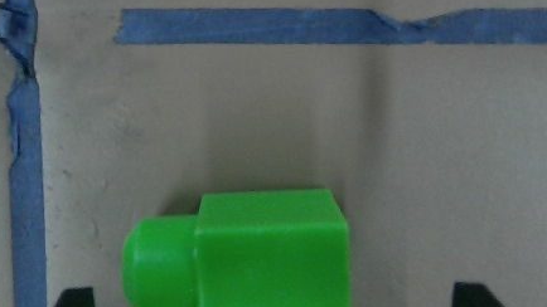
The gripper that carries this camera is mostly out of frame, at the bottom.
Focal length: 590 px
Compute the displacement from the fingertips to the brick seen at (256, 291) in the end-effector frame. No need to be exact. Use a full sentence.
Measured from the fingertips in the gripper frame, the brick seen at (256, 291) lies 5 mm left, 10 mm up and 16 mm back.

